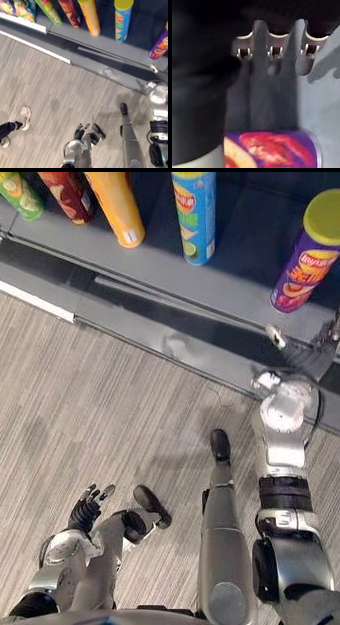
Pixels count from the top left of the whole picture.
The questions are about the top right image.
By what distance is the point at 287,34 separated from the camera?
0.136 metres

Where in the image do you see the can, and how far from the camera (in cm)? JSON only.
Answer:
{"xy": [272, 163], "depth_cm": 16.2}

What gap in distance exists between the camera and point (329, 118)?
18.6 centimetres

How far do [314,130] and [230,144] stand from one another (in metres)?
0.092

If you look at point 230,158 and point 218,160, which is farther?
point 230,158

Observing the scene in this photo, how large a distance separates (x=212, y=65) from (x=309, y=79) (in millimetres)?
178

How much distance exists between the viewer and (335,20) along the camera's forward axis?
9.9cm

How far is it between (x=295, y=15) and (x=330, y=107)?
0.122 metres

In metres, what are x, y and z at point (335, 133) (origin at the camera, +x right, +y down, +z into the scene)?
(0.075, 0.047, 0.177)

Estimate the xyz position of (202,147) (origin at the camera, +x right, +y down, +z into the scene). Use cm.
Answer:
(-1.8, 2.2, 6.2)

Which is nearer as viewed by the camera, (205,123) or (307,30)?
(205,123)

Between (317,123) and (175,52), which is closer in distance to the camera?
(175,52)

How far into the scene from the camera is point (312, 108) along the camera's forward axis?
207 mm

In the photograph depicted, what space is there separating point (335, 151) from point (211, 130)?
151 millimetres

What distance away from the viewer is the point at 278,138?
17.9 centimetres

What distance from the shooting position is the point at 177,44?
4.6 cm

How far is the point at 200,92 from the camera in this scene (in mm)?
52

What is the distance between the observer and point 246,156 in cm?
15.8
